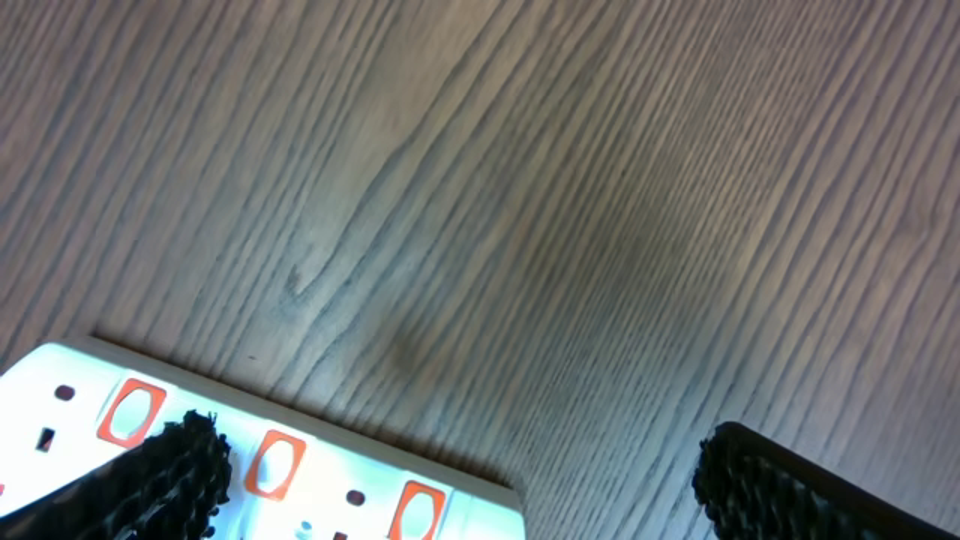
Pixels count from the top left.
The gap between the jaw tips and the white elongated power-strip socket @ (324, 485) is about 0.104 metres.
